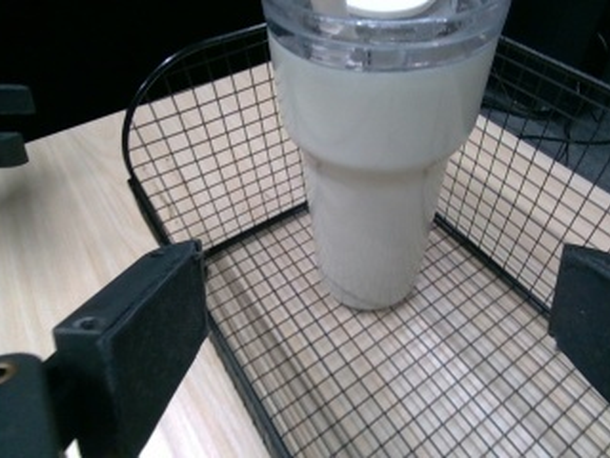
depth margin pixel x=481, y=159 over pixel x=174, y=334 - 31.7 centimetres
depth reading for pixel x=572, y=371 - 25.7 centimetres
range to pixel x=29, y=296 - 33.5 centimetres
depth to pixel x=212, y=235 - 36.4 centimetres
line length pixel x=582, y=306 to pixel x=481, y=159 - 35.0 centimetres
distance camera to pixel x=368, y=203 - 20.6 centimetres
